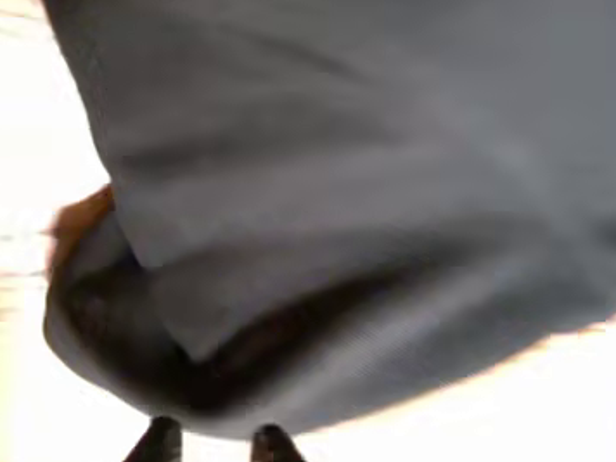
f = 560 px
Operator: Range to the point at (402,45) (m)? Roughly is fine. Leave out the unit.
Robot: 0.12
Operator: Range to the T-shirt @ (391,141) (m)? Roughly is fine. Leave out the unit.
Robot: 0.14
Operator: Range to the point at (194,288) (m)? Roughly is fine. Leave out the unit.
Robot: 0.15
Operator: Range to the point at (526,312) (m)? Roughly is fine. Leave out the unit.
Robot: 0.19
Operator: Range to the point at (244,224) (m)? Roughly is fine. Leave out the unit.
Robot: 0.14
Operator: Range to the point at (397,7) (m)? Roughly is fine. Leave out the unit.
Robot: 0.12
